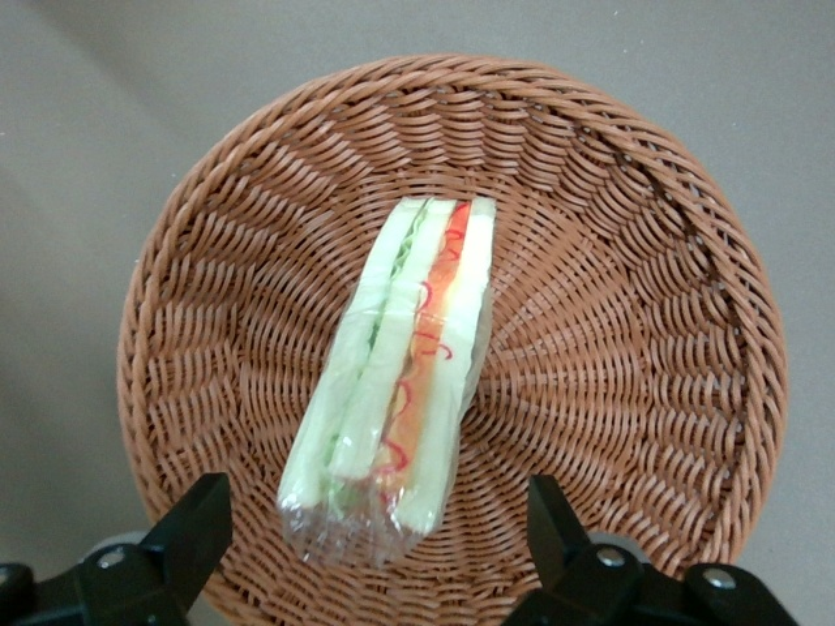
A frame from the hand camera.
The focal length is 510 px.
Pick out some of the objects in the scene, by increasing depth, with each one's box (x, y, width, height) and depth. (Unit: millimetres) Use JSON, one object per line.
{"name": "wrapped sandwich", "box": [277, 198, 219, 365], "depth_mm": 153}
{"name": "brown wicker basket", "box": [119, 56, 668, 570], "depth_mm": 251}

